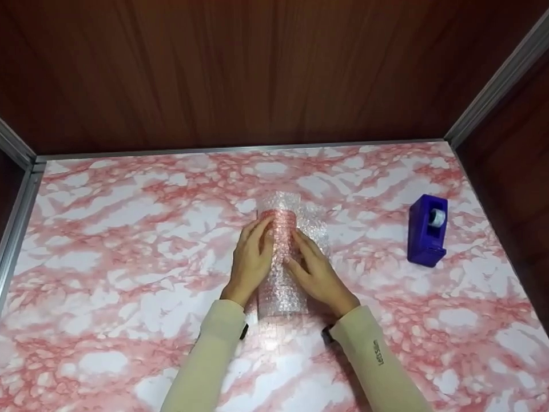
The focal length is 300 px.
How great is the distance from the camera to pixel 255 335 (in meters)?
0.596

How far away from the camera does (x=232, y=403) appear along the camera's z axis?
53.7cm

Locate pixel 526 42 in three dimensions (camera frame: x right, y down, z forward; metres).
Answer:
(0.543, -0.351, 0.660)

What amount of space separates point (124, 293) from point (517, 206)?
37.09 inches

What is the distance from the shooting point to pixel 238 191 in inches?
29.72

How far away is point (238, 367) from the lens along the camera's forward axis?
56.5 cm

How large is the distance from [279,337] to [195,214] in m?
0.333

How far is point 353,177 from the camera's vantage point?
2.639ft

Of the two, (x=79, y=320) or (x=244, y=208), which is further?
(x=244, y=208)

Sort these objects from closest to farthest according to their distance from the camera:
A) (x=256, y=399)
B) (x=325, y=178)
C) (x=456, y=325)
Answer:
(x=256, y=399)
(x=456, y=325)
(x=325, y=178)

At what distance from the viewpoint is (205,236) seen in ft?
2.257

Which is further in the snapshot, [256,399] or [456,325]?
[456,325]

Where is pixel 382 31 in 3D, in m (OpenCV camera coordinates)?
(0.219, -0.352, 0.617)

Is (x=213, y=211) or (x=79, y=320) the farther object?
(x=213, y=211)

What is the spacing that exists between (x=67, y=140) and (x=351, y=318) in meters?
0.803

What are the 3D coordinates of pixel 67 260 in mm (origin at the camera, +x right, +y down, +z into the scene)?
(-445, 117, 640)

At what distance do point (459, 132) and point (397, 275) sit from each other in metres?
0.500

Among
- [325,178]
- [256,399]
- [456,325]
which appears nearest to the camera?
[256,399]

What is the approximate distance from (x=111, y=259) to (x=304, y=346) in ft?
1.459

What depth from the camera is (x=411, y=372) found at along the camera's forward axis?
1.924 feet

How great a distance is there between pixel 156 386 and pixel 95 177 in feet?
1.660

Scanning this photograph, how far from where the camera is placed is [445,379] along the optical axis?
58.4 cm

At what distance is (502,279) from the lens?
2.274ft
